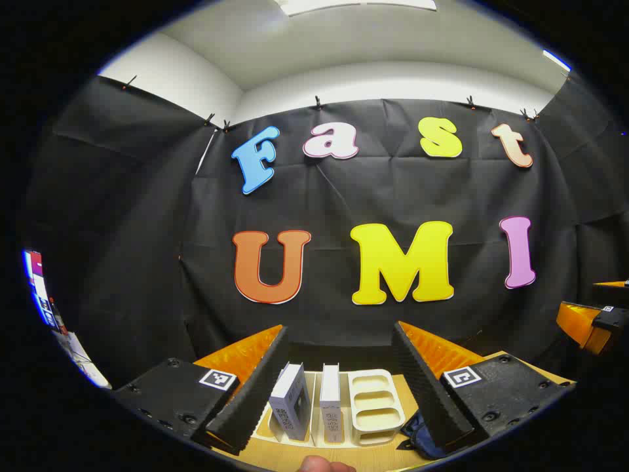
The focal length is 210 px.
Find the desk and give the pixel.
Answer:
[287,455]

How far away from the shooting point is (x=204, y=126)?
87.5 centimetres

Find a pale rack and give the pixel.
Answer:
(373, 410)

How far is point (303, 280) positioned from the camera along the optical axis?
2.159 feet

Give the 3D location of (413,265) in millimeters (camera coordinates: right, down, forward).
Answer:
(303, 105, 581)

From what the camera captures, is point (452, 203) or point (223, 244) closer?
point (452, 203)

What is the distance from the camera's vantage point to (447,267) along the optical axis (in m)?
0.55

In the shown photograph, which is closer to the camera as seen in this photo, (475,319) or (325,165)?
(475,319)

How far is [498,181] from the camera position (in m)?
0.48

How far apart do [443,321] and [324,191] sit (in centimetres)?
64.2

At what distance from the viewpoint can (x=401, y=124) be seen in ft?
2.25

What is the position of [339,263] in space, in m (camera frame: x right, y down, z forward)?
(0.076, 0.097, 0.644)

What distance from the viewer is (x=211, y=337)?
0.70 m

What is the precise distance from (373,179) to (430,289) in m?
0.46

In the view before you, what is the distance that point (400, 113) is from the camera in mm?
693

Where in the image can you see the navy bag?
(419, 440)

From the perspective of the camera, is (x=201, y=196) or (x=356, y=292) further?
(x=201, y=196)

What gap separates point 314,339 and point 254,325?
22.4 centimetres

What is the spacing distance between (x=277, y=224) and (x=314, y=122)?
1.775 feet

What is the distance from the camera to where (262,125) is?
0.87m
